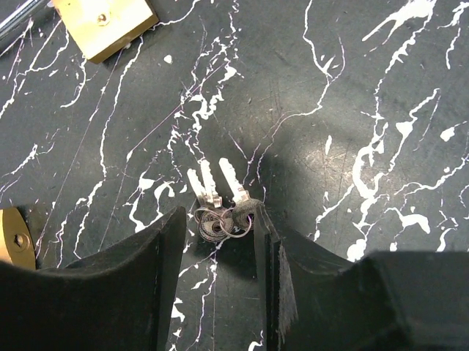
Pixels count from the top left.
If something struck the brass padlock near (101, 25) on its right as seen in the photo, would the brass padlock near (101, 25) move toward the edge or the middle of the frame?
The edge.
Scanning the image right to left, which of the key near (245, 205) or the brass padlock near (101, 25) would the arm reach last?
The brass padlock.
